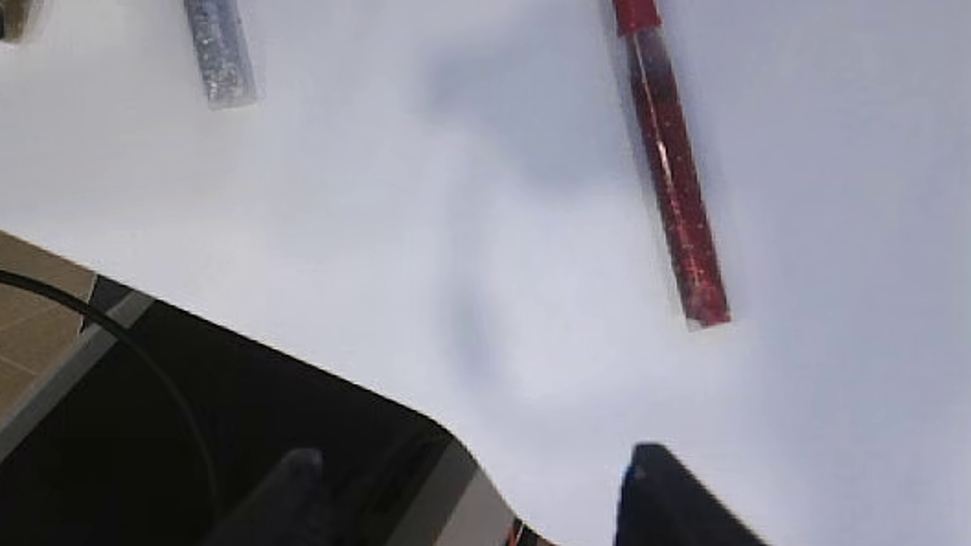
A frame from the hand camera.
Robot, is the red glue pen under 40 centimeters from your finger tips? Reply YES or NO.
YES
